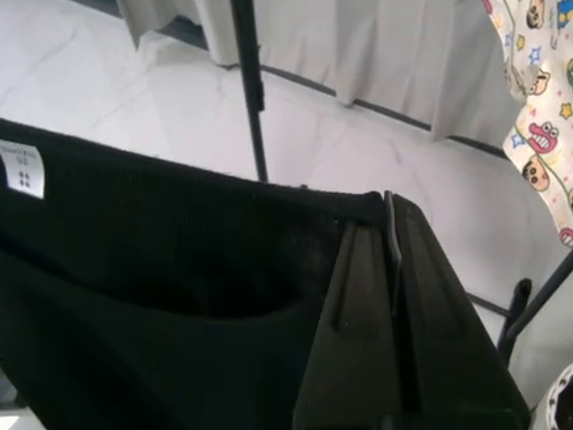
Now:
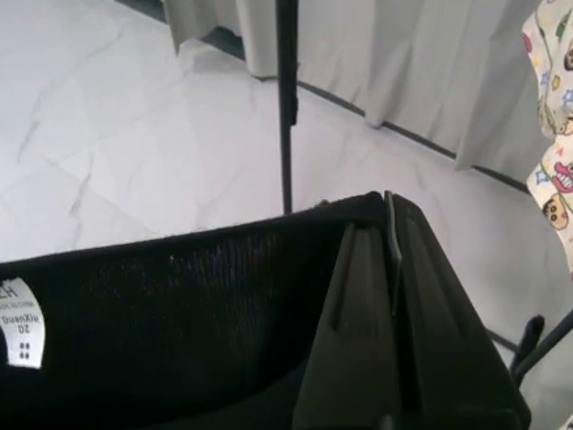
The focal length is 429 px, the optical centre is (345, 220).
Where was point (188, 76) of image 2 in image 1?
[151, 70]
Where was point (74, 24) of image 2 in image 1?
[23, 26]
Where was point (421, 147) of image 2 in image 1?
[395, 122]
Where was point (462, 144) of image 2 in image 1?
[436, 116]
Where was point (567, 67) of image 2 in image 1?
[530, 25]
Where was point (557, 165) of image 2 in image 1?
[532, 126]
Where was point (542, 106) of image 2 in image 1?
[509, 68]
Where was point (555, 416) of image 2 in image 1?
[547, 373]
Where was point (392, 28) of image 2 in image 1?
[355, 2]
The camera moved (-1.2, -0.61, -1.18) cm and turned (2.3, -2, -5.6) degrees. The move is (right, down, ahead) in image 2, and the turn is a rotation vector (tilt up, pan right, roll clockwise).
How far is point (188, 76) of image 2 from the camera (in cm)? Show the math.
In image 1: (151, 70)
Lens distortion: small
With the camera's turn undone = (151, 70) rotated by (-2.3, 2, 5.6) degrees = (185, 74)
Disparity in x = 185 - 188 = -3 px, too small to triangulate
Depth ~ 180.5 cm
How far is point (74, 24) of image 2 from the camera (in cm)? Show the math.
In image 1: (23, 26)
Lens distortion: small
With the camera's turn undone = (23, 26) rotated by (-2.3, 2, 5.6) degrees = (70, 22)
Disparity in x = 70 - 74 = -4 px, too small to triangulate
Depth ~ 201.1 cm
